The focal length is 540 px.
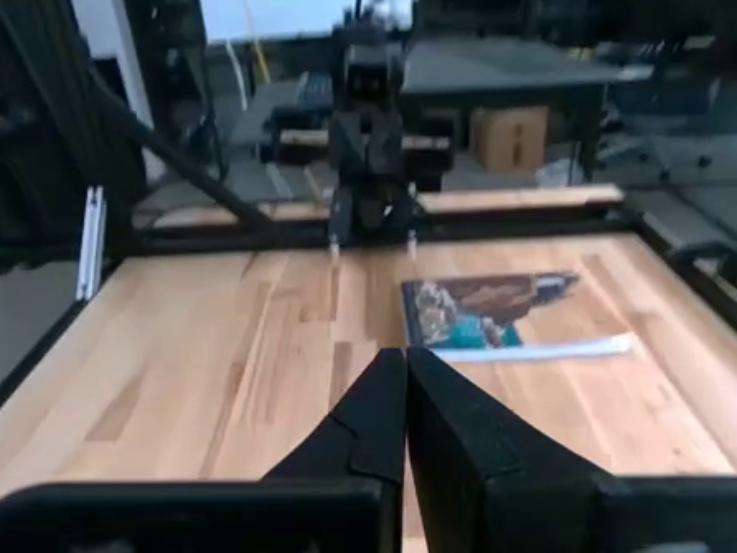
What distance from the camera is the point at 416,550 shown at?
0.359 meters

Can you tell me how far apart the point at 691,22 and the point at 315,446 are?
2.390m

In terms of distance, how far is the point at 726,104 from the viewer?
320.9 centimetres

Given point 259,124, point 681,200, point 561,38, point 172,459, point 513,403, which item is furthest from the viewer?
point 561,38

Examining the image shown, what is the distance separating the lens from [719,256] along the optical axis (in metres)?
0.626

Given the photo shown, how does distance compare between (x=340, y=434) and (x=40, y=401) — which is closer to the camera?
(x=340, y=434)

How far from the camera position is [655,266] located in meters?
0.658

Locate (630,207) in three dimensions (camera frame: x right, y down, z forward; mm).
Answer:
(373, -99, 768)

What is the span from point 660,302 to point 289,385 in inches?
16.18

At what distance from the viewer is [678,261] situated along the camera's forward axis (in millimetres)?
642

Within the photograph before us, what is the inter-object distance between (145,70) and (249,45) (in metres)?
0.931

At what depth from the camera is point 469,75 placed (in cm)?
108.4

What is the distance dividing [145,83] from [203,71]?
0.519 metres

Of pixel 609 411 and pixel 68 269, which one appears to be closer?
pixel 609 411

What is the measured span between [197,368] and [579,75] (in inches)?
36.08

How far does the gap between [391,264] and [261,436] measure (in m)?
0.312

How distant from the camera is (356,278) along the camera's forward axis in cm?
67.3

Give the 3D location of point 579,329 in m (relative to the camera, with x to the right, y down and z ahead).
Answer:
(0.215, 0.054, 0.550)

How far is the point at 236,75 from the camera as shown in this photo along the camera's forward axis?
3.094 metres

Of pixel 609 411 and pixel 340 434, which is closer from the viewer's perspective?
pixel 340 434

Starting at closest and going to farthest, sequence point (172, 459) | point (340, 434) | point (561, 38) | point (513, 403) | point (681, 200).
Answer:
point (340, 434)
point (172, 459)
point (513, 403)
point (681, 200)
point (561, 38)

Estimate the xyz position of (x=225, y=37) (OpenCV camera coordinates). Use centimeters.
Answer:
(-78.2, -130.1, 288.7)

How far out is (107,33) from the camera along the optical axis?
3139 mm
